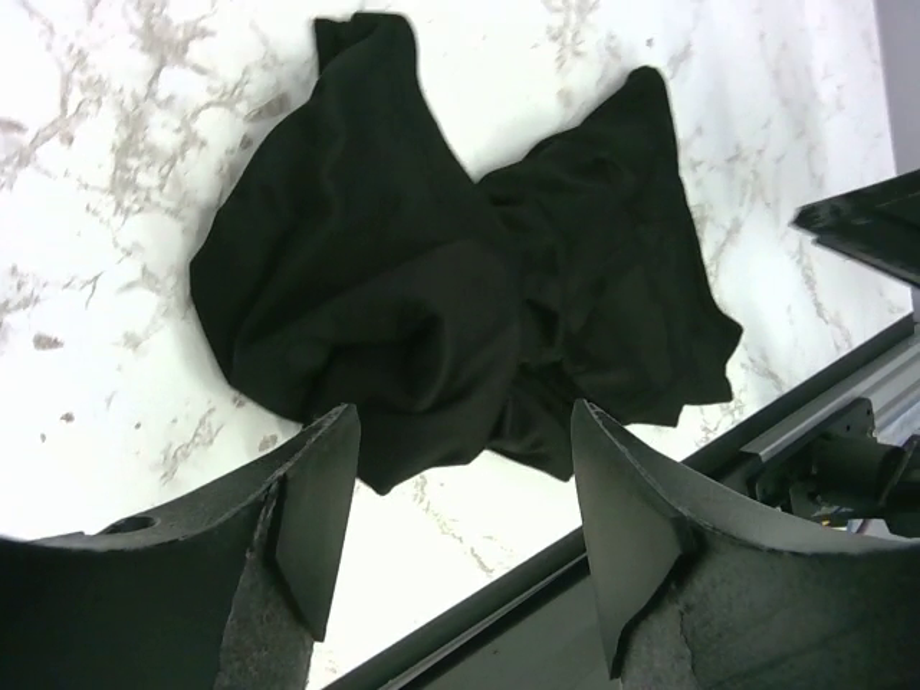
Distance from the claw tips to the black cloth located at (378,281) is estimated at 12 cm.
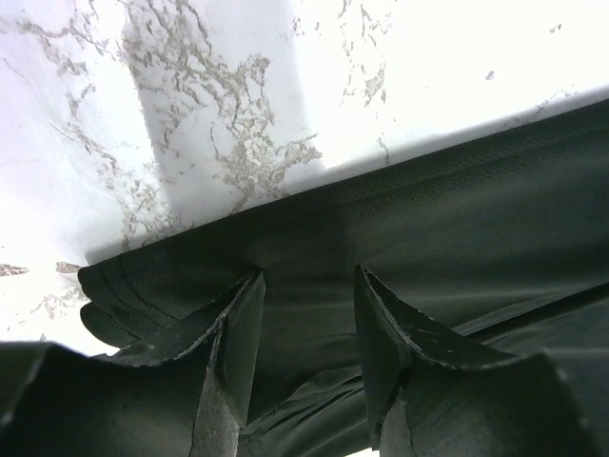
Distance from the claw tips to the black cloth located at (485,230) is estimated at 8 cm.
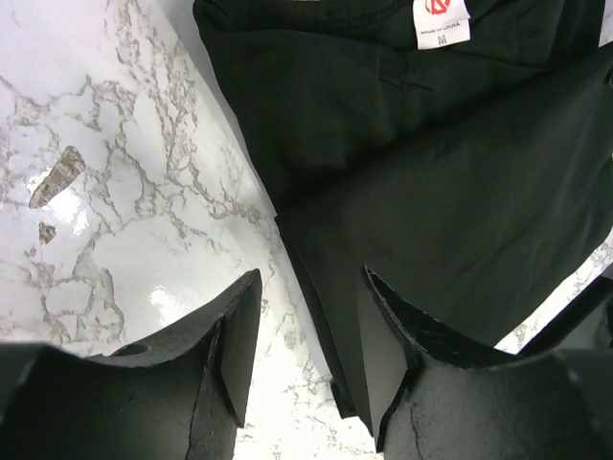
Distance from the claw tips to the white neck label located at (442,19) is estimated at 14 cm.
